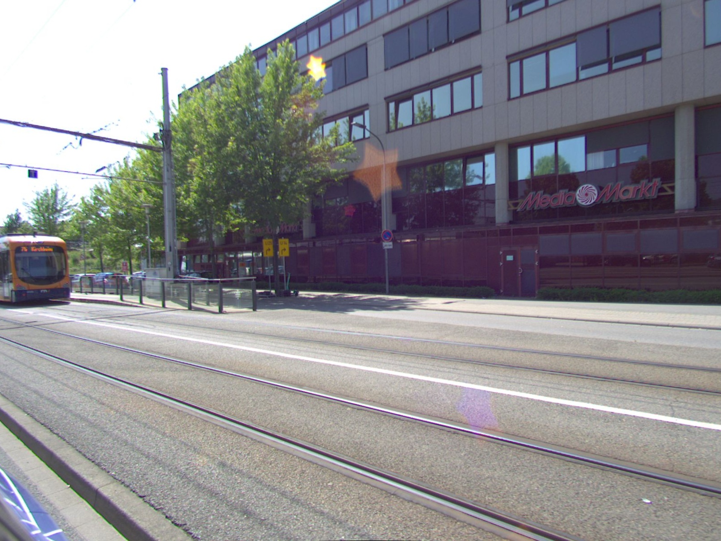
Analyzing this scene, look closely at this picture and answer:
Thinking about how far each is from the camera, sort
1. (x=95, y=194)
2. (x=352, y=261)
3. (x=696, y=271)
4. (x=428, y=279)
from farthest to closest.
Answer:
(x=95, y=194), (x=352, y=261), (x=428, y=279), (x=696, y=271)

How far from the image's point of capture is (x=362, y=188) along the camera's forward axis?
29.1 m

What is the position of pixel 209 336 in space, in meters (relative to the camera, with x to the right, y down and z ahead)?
(-3.14, 1.34, 9.49)

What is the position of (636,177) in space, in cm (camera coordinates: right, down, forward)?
(1155, -376, 1841)

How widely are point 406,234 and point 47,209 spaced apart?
1774 inches

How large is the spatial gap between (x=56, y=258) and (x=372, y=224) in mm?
16966

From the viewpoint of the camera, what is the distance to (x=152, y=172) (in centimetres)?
2591

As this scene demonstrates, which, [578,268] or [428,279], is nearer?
[578,268]

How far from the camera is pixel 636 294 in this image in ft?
53.3

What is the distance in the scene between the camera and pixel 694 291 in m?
15.2

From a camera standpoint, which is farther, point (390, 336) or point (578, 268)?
point (578, 268)

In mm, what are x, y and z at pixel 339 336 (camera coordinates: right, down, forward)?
(-384, 1226, 8684)

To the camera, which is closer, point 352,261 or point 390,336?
point 390,336

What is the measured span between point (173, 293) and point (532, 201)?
16.9 meters

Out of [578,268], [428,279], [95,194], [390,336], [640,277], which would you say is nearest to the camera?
[390,336]

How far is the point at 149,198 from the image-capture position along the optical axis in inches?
1084

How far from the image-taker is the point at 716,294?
14651 millimetres

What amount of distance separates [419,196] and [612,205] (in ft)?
33.8

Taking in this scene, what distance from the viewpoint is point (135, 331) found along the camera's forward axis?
1069 centimetres

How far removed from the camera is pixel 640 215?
16598mm

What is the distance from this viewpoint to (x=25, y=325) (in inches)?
528

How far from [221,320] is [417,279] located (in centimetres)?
1330

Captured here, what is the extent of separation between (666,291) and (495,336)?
469 inches
